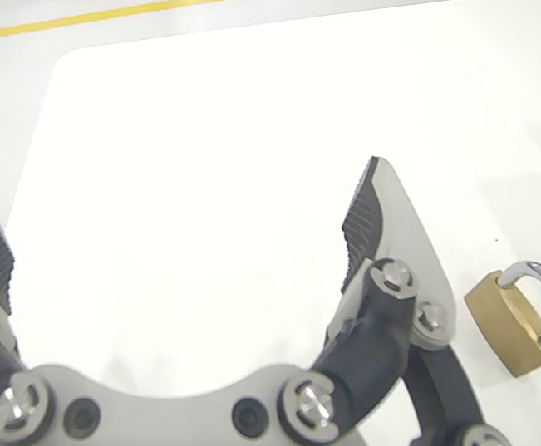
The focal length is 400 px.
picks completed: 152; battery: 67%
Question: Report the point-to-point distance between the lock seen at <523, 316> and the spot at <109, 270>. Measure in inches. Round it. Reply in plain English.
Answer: Best guess: 9 inches.

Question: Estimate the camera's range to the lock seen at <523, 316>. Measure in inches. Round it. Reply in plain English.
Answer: 9 inches from the camera.

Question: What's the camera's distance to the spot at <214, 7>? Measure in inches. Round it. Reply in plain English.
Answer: It's roughly 69 inches from the lens.

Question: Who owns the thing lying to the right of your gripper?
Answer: I can't tell from the photo.

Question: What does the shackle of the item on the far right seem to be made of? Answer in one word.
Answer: Metal

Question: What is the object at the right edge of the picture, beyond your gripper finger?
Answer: It is a padlock with a brass-coloured body.

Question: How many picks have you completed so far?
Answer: 152 picks

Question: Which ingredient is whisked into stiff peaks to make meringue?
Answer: Egg whites

